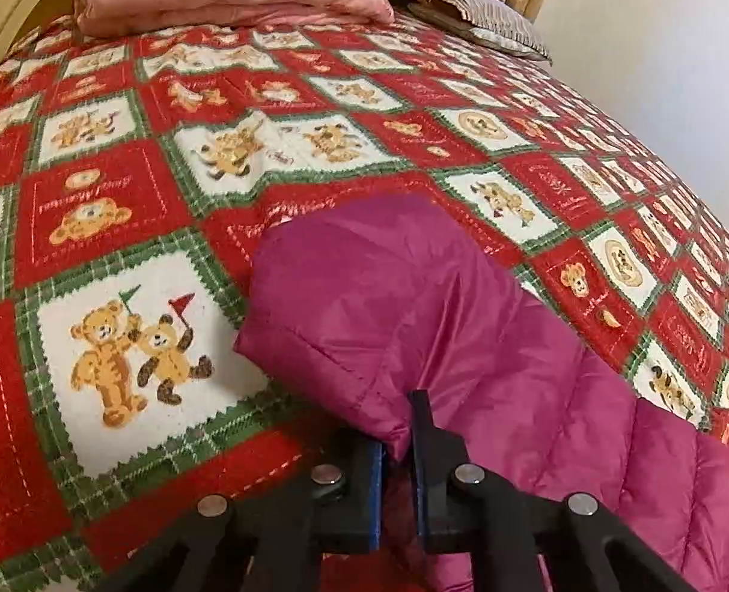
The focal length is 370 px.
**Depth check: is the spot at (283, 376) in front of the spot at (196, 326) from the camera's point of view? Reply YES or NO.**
YES.

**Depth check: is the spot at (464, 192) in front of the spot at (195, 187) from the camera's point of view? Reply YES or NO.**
NO.

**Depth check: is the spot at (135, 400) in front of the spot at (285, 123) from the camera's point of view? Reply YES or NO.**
YES.

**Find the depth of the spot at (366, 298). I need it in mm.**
About 109 mm from the camera.

